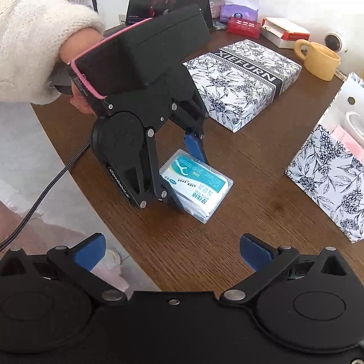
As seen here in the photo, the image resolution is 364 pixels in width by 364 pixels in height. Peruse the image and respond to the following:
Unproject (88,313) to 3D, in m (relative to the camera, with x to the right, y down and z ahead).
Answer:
(-0.024, 0.034, 0.043)

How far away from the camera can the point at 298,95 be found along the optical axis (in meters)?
0.384

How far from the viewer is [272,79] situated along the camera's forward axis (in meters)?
0.348

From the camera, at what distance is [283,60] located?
393mm

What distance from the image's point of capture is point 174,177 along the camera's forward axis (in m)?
0.246

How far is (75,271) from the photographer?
0.064 m

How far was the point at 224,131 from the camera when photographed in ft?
1.072

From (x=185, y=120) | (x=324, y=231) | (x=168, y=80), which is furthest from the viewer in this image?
(x=324, y=231)

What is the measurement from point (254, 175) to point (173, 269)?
6.61 inches

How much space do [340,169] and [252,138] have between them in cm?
15.3

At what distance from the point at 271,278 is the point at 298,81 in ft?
1.707

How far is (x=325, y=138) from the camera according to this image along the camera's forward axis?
0.203 meters

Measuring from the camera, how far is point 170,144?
31.7 cm

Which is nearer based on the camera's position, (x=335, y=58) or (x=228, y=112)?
(x=228, y=112)

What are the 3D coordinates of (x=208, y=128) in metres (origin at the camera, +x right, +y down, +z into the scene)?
(0.044, -0.087, 0.331)

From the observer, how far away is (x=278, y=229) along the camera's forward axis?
246mm

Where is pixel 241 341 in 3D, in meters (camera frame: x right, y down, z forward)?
(0.014, 0.036, 0.036)

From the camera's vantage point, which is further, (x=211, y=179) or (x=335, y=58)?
(x=335, y=58)

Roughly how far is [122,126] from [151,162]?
0.039m

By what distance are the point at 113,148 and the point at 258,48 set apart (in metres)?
0.482

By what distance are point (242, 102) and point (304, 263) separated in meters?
0.289

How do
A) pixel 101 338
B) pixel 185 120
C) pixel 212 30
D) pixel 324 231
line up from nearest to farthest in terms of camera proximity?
pixel 101 338
pixel 185 120
pixel 324 231
pixel 212 30

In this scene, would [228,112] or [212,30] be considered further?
[212,30]
